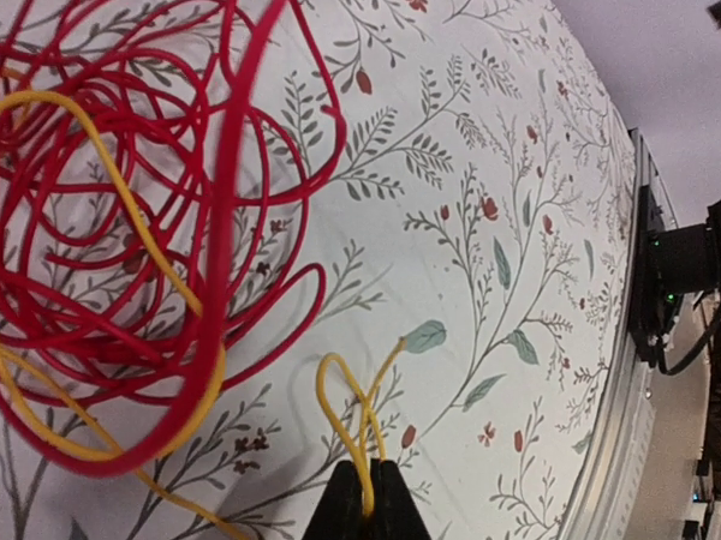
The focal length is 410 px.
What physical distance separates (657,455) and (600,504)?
164 mm

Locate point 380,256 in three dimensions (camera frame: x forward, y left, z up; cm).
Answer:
(13.7, -0.7, 0.5)

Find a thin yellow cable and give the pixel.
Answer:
(351,424)

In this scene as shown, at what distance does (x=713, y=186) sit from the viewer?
417 millimetres

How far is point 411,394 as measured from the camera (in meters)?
0.14

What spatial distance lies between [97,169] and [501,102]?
7.91 inches

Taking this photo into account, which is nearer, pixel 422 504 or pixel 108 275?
pixel 108 275

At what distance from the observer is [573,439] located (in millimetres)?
200

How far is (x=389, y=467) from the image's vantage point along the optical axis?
0.09 metres

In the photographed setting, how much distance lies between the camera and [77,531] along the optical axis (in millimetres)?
69

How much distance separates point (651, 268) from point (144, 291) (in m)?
0.38

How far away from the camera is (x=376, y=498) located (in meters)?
0.07

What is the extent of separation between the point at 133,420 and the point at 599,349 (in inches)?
10.15

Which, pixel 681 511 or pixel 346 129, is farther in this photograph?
pixel 681 511

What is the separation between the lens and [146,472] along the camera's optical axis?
3.27 inches

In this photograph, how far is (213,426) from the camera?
9.6 centimetres

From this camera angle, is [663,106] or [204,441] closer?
[204,441]

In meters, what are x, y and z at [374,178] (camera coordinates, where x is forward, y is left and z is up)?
(0.141, -0.005, 0.032)
